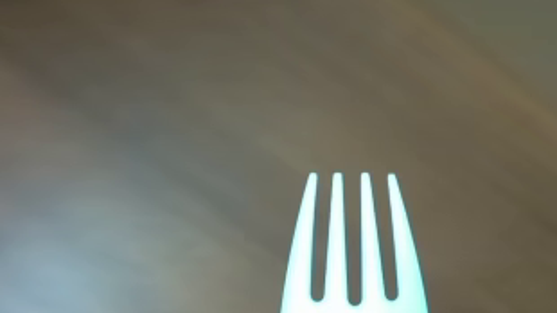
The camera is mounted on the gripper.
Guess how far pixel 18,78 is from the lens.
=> About 39.3 cm.
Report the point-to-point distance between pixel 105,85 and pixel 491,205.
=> About 27.5 cm.
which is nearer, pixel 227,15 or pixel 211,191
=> Pixel 211,191.
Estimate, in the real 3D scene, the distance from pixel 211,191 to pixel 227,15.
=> About 14.9 cm.
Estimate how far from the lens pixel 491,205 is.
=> About 40.1 cm.
